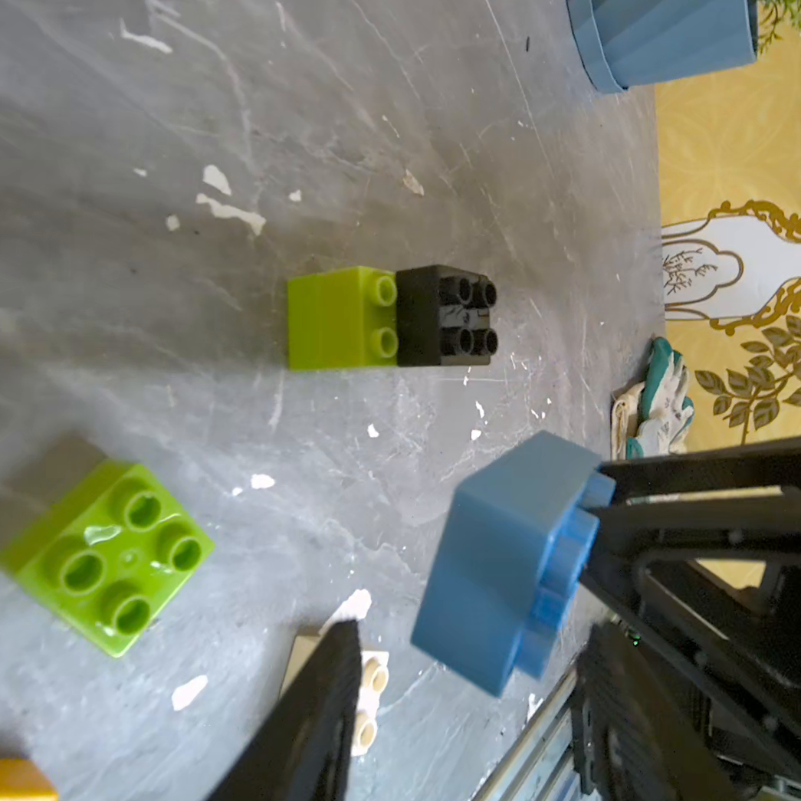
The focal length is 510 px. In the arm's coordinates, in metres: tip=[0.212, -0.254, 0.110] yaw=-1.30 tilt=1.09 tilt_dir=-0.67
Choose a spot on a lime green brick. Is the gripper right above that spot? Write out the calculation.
Lime green brick: pixel (107, 557)
Spot straight below the gripper: (173, 562)
Gap right in the picture ≈ -0.025 m
Gap up in the picture ≈ 0.009 m
Picture right, in the arm's axes = (cos(yaw), sin(yaw)) = (cos(-1.30), sin(-1.30)) = (0.267, -0.964)
Picture up, in the arm's axes = (-sin(yaw), cos(yaw)) = (0.964, 0.267)
Move = gap right × picture right + gap up × picture up = -0.025 × (0.267, -0.964) + 0.009 × (0.964, 0.267) = (0.002, 0.027) m
New position = tip + move = (0.212, -0.254) + (0.002, 0.027) = (0.214, -0.227) m
Length of the move = √(0.002² + 0.027²) = 0.027 m
Lined up (within 0.02 m)? 0.027 ≥ 0.02, so no
